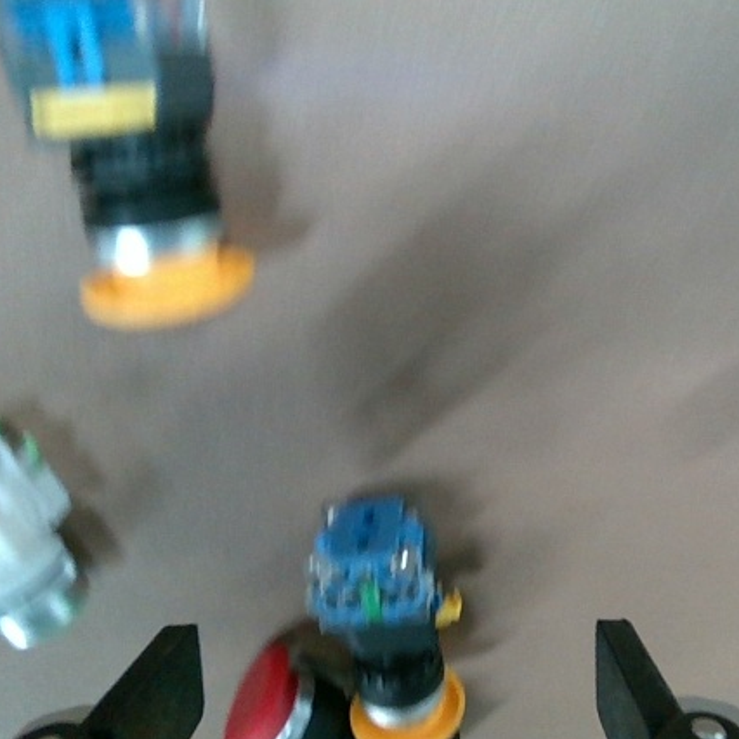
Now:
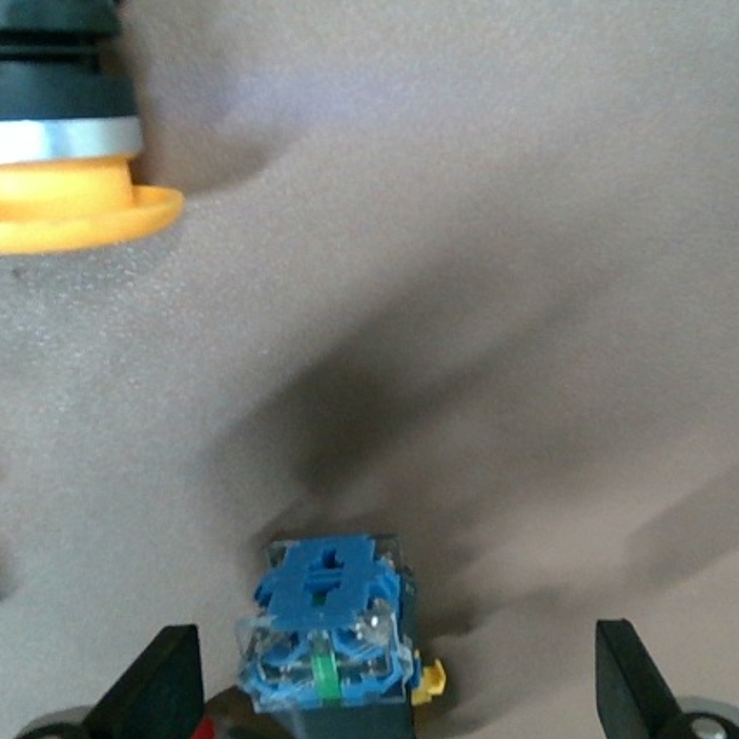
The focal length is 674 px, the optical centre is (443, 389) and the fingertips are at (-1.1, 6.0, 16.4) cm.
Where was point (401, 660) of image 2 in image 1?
[425, 588]
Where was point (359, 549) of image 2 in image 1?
[391, 507]
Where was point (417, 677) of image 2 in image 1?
[438, 603]
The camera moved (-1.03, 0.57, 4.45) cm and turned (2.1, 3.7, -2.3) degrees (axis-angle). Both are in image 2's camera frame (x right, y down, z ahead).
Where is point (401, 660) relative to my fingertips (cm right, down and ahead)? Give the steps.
In image 1: (425, 588)
Lens distortion: small
Without the rotation = (425, 588) rotated by (-2.1, -3.7, 2.3) degrees = (372, 614)
Shift in y = 614 - 660 = -46 px
Pixels from centre = 614 - 389 = 225 px
Depth = (focal length × move down - pixels from centre × move ahead) / shift = (674 × 0.57 - 225 × 4.45) / (-46) = (384.18 - 1001.25) / (-46) = -617.07 / (-46) = 13.4 cm
Right of the camera = (x - centre x) × depth / focal length = (401 - 443) × 13.4 / 674 = -0.8 cm
Down from the camera = (y - centre y) × depth / focal length = (660 - 389) × 13.4 / 674 = 5.4 cm
From the fingertips = (right, down, depth) - fingertips = (-0.8, 5.4, 13.4) - (-1.1, 6.0, 16.4) = (0.3, -0.6, -3.0) cm
Between the fingers? maybe
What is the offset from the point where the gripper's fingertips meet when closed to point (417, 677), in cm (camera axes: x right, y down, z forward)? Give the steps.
In image 1: (438, 603)
Lens distortion: small
Without the rotation = (438, 603) rotated by (-2.1, -3.7, 2.3) degrees = (385, 630)
Shift in y = 630 - 677 = -47 px
Pixels from centre = 630 - 389 = 241 px
Depth = (focal length × move down - pixels from centre × move ahead) / shift = (674 × 0.57 - 241 × 4.45) / (-47) = (384.18 - 1072.45) / (-47) = -688.27 / (-47) = 14.6 cm
Right of the camera = (x - centre x) × depth / focal length = (417 - 443) × 14.6 / 674 = -0.6 cm
Down from the camera = (y - centre y) × depth / focal length = (677 - 389) × 14.6 / 674 = 6.2 cm
From the fingertips = (right, down, depth) - fingertips = (-0.6, 6.2, 14.6) - (-1.1, 6.0, 16.4) = (0.5, 0.2, -1.8) cm
Between the fingers? yes
